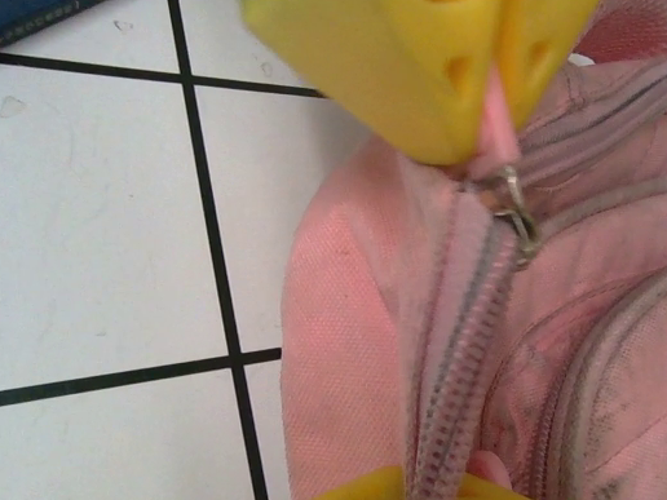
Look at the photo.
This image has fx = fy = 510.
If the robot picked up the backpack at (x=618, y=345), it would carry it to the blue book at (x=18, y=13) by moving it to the left in the frame.
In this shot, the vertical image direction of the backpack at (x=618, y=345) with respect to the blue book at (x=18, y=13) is down.
